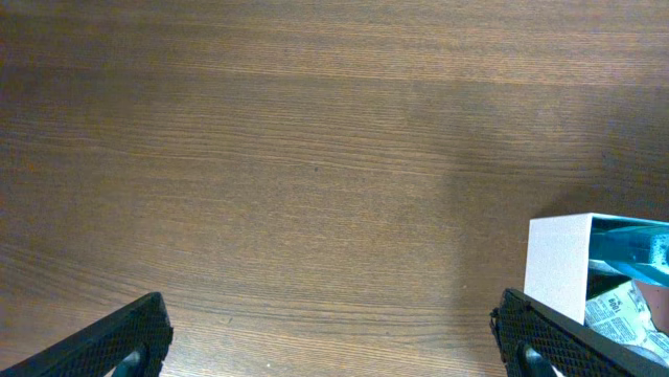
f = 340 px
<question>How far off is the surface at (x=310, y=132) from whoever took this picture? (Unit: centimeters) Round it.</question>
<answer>Approximately 38 cm.</answer>
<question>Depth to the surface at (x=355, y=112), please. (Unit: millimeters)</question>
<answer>Somewhere near 375 mm.</answer>
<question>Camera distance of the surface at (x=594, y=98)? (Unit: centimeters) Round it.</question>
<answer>Looks like 35 cm.</answer>
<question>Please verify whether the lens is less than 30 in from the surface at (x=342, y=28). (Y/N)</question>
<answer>Y</answer>
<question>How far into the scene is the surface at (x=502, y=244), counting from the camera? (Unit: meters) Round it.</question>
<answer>That's 0.34 m.</answer>
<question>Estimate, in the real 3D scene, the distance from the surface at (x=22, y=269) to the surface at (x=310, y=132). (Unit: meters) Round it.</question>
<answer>~0.37 m</answer>
